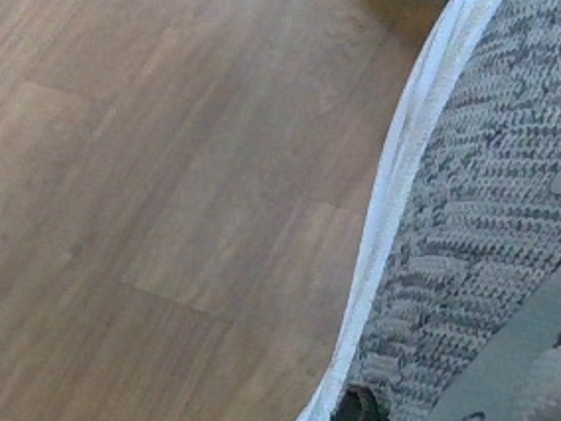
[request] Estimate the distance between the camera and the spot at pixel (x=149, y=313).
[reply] about 26.1 inches
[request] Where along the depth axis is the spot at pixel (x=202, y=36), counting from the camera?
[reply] about 32.9 inches
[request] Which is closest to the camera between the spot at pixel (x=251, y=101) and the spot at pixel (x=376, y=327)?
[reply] the spot at pixel (x=376, y=327)
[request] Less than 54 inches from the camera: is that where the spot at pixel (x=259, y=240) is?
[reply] yes
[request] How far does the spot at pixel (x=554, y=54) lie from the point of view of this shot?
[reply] about 3.9 inches
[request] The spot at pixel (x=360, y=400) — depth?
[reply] about 3.2 inches
